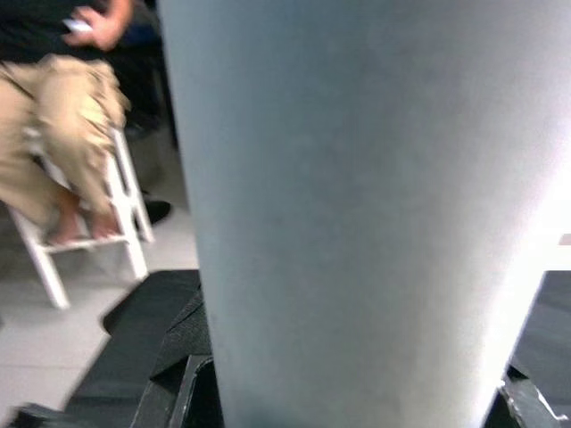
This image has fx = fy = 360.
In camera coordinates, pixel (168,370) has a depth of 6.5 centimetres.
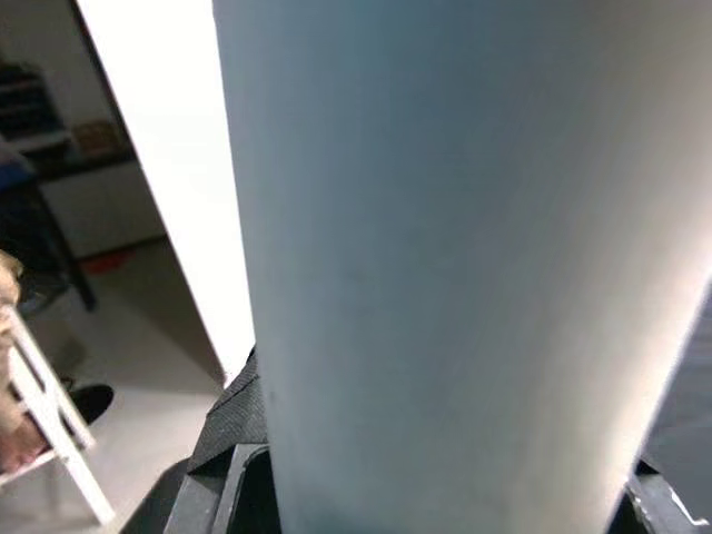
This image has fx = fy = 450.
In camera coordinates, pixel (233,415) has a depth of 7.8 centimetres.
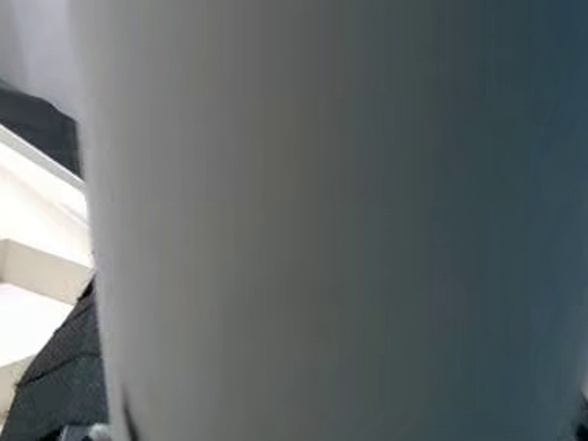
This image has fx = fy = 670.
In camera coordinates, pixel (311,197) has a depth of 4.8 centimetres.
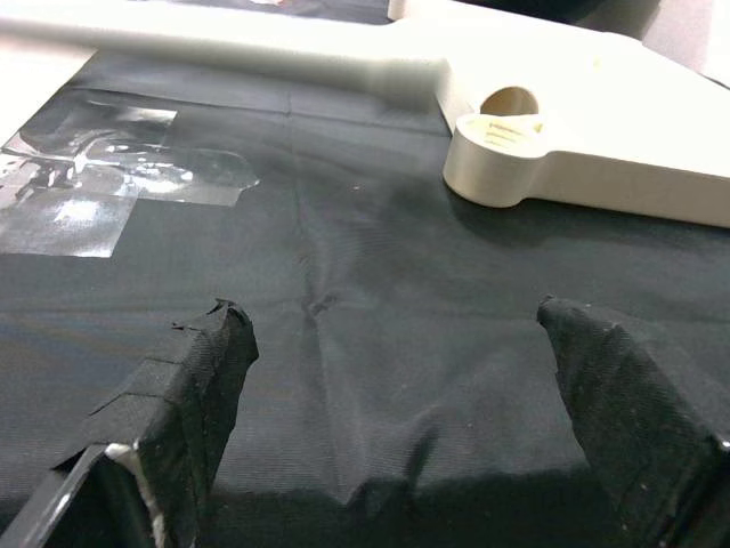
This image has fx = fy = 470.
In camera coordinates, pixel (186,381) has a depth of 7.1 centimetres.
